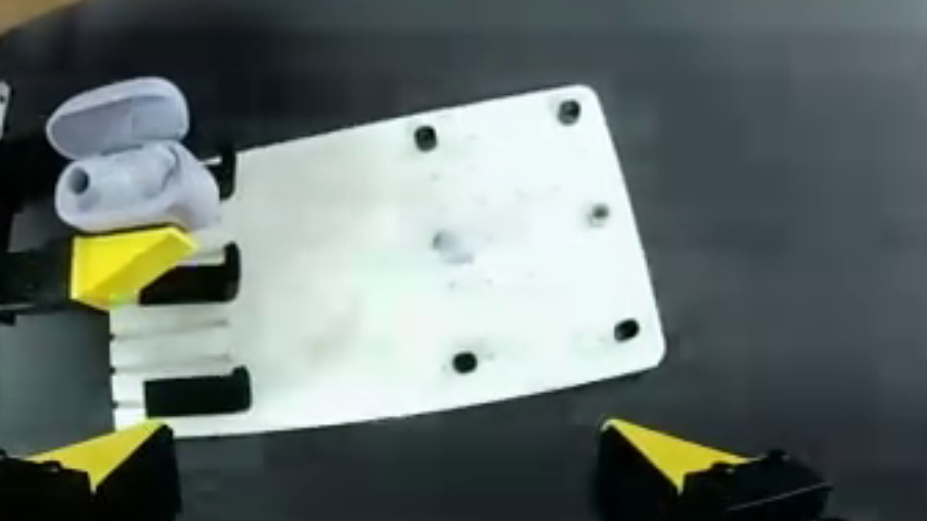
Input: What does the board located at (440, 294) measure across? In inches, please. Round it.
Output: Approximately 9 inches.
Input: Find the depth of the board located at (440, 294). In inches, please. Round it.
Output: Approximately 11 inches.
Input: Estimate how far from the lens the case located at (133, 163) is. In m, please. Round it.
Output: Approximately 0.16 metres.
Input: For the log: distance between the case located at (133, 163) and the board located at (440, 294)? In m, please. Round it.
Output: Approximately 0.17 metres.
